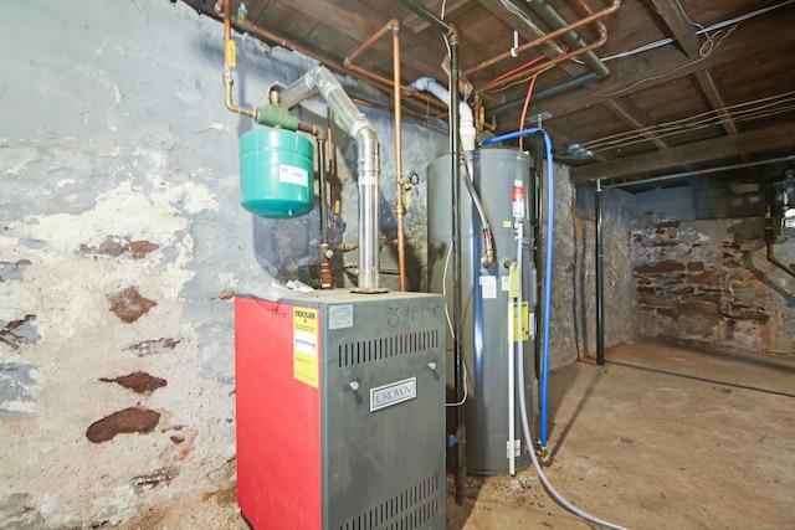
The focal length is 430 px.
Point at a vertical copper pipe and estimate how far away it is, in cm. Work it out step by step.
Location: (399, 152)
Edges: (396, 20), (401, 288)
Apparent span = √((401 − 396)² + (288 − 20)²) = 268 px
True span ≈ 115.8 cm
Depth = focal length × true span ÷ apparent span = 430 × 115.8 ÷ 268 = 185.8 cm
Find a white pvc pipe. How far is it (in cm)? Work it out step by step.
Location: (518, 303)
Edges: (521, 221), (521, 444)
Apparent span = 444 − 221 = 223 px
True span ≈ 101.0 cm
Depth = focal length × true span ÷ apparent span = 430 × 101.0 ÷ 223 = 194.8 cm
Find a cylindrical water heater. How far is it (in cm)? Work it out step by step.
Location: (487, 298)
Edges: (480, 149), (497, 472)
Apparent span = √((497 − 480)² + (472 − 149)²) = 323 px
True span ≈ 146.6 cm
Depth = focal length × true span ÷ apparent span = 430 × 146.6 ÷ 323 = 195.2 cm
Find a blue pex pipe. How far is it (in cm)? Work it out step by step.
Location: (548, 267)
Edges: (533, 128), (545, 446)
Apparent span = √((545 − 533)² + (446 − 128)²) = 318 px
True span ≈ 143.2 cm
Depth = focal length × true span ÷ apparent span = 430 × 143.2 ÷ 318 = 193.6 cm
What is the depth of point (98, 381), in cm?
156.7
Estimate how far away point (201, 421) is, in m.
1.756
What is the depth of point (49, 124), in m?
1.491
